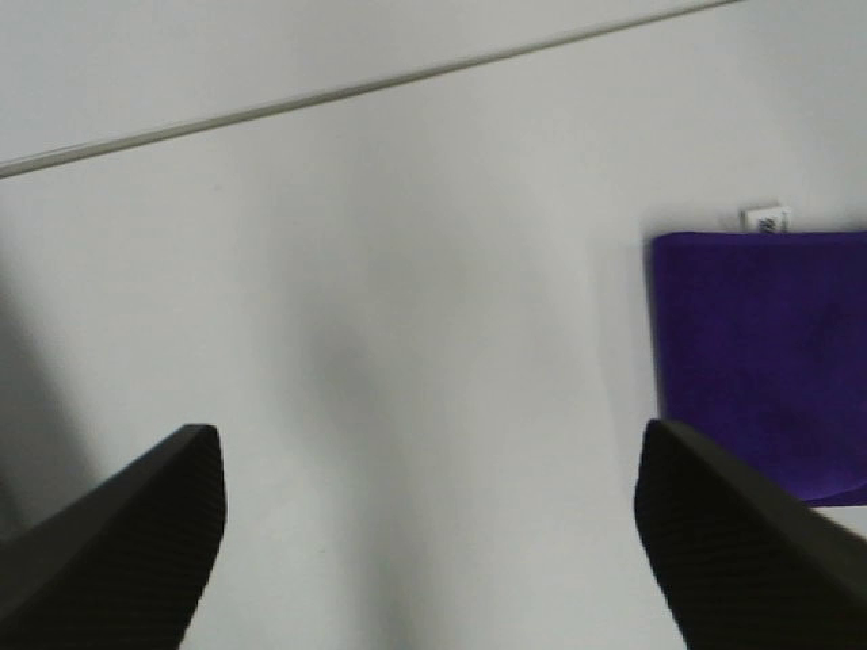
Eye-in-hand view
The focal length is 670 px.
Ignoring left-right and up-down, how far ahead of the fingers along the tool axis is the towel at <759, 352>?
8.7 in

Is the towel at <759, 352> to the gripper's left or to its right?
right

